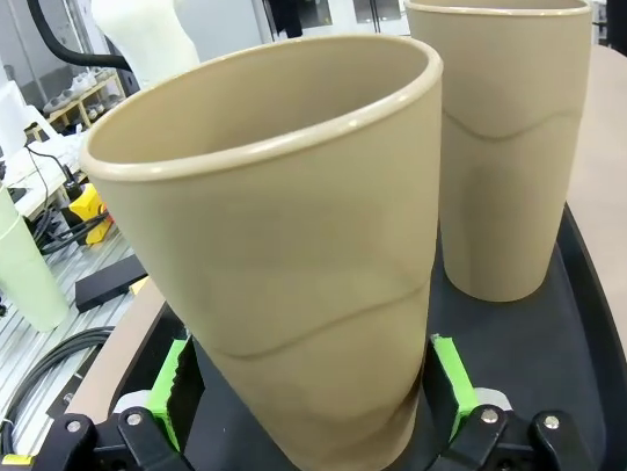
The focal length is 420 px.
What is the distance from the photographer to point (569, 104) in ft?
0.47

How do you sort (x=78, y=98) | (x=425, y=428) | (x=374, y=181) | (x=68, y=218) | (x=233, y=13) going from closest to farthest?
(x=374, y=181) → (x=425, y=428) → (x=68, y=218) → (x=78, y=98) → (x=233, y=13)

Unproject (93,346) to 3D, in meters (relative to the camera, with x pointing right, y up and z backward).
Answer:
(-0.265, -0.135, -0.446)

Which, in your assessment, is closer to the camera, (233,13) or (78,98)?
(78,98)

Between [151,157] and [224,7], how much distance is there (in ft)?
13.83

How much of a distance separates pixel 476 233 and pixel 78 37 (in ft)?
11.99

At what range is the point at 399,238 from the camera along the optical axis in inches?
3.38

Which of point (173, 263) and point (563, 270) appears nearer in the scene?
point (173, 263)

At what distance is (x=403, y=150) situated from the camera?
74 mm

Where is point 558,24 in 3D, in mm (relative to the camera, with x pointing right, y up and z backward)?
(89, 75, -120)

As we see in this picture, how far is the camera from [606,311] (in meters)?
0.18

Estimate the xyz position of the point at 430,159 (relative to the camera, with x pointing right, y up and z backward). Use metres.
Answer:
(0.024, 0.016, -0.084)

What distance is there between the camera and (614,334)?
166 millimetres

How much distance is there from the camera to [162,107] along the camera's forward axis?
112 mm

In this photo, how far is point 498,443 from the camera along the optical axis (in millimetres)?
84

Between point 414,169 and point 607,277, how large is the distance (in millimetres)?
216

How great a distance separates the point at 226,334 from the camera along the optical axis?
9.4cm

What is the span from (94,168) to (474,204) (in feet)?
0.53

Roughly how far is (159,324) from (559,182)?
0.770 feet

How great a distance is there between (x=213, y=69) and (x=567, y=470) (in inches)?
5.56

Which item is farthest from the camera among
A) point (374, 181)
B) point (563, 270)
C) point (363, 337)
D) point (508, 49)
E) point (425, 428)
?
point (563, 270)

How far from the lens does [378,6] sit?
335.6 centimetres

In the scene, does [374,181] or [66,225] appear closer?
[374,181]
